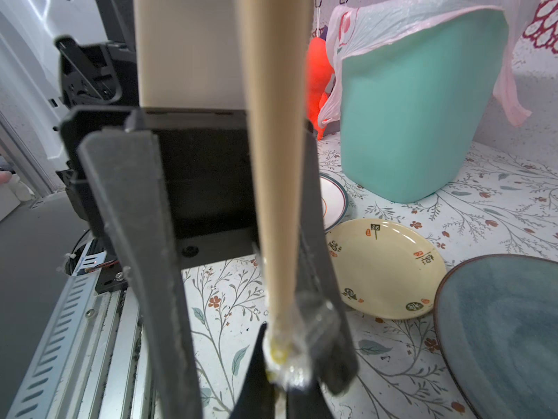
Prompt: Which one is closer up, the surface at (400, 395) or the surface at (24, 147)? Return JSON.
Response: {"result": "surface at (400, 395)"}

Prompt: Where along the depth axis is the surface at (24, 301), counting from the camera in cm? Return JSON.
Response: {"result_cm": 33.7}

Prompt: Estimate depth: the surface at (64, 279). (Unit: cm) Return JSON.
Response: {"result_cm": 36.2}

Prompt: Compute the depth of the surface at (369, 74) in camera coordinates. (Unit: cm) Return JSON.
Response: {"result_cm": 33.2}

